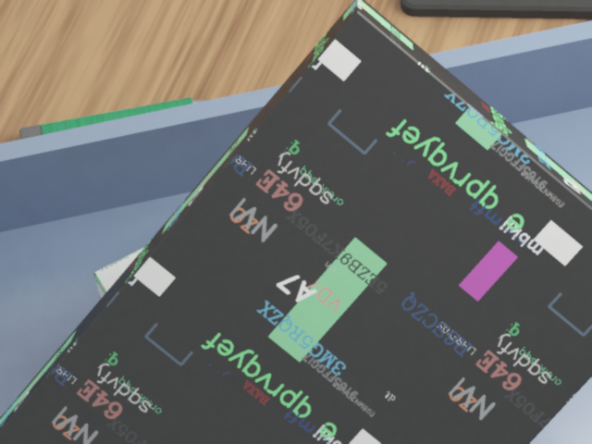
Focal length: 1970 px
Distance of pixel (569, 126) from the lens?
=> 1173 mm
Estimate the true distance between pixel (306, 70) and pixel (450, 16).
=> 356 mm
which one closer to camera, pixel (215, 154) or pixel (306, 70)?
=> pixel (306, 70)
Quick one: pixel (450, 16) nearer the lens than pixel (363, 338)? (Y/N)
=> N
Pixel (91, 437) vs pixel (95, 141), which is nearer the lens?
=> pixel (91, 437)
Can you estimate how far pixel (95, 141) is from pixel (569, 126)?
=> 285 mm
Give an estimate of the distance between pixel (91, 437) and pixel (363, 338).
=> 136 mm
